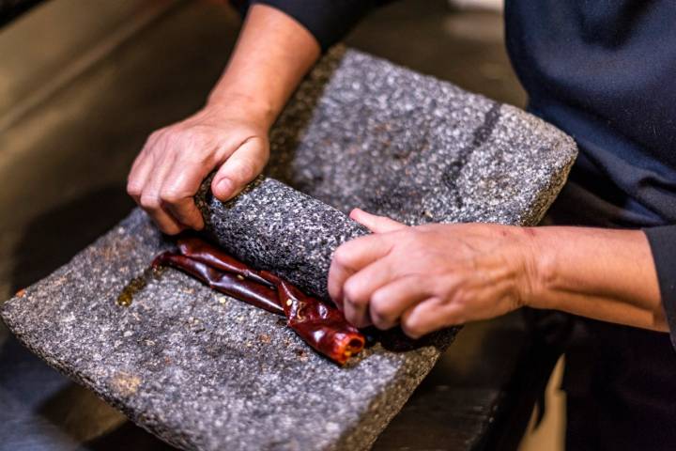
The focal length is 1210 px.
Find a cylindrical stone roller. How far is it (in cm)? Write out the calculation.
Pixel: (279, 231)
Opposite edges: (196, 201), (333, 250)
Size in pixels = sqrt((333 - 196)^2 + (250 - 201)^2) = 145 px
Physical size ≈ 10.5 cm
Depth = focal length * physical size / size in pixels = 1210 * 10.5 / 145 = 87.6 cm
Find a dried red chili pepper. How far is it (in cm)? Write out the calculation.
Pixel: (269, 298)
Opposite edges: (164, 253), (361, 347)
Size in pixels = sqrt((361 - 164)^2 + (347 - 253)^2) = 218 px
Physical size ≈ 15.9 cm
Depth = focal length * physical size / size in pixels = 1210 * 15.9 / 218 = 88.3 cm
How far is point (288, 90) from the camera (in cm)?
100.9
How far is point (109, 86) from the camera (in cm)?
121.7
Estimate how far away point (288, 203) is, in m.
0.876
